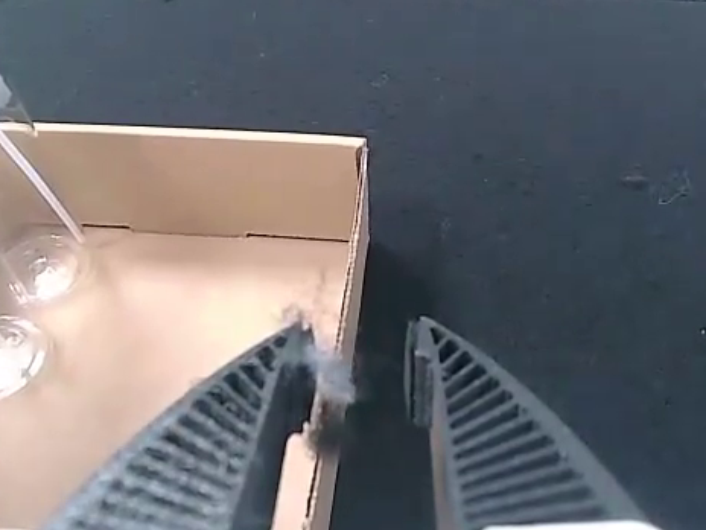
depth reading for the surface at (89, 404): 25 cm.
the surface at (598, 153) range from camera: 29 cm.
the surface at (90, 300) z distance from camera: 28 cm.
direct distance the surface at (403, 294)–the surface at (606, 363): 7 cm.
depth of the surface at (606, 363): 23 cm.
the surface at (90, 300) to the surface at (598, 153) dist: 22 cm.
